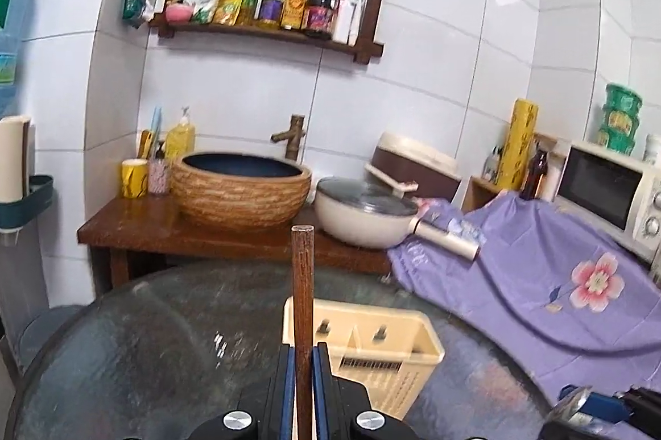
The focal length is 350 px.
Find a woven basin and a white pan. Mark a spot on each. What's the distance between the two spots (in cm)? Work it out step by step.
Woven basin: pixel (241, 188), depth: about 76.8 cm
White pan: pixel (363, 214), depth: about 82.2 cm
Gap across the image: about 28.8 cm
Depth gap = 82.2 - 76.8 = 5.4 cm
Distance = sqrt(gap across the image^2 + depth gap^2) = sqrt(28.8^2 + 5.4^2) = 29.3 cm
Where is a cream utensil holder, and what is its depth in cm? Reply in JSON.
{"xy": [363, 353], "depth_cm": 27.6}
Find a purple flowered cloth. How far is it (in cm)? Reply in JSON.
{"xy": [562, 296], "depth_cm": 73.9}
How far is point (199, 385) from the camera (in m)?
0.407
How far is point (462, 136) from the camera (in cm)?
121.4
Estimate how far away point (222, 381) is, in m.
0.421
